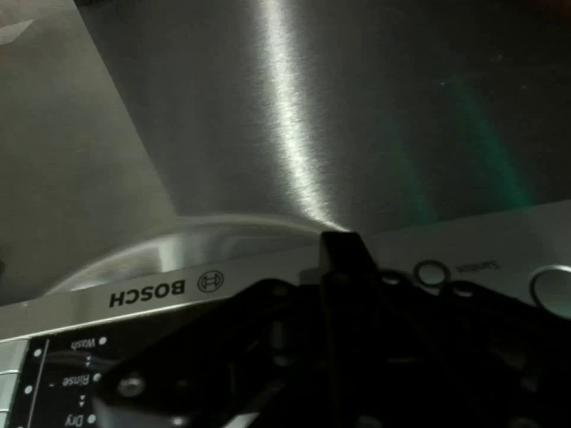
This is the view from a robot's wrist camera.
camera distance difference the surface at <142, 242> vs the surface at <106, 289> (cm):
5
the larger round button near <566, 293> distance from lens (cm):
16
range to the small round button near <432, 273> (cm):
17
camera-to-surface at <55, 69> distance (cm):
49
the surface at <210, 287> depth (cm):
18
the surface at <162, 140> depth value (cm):
32
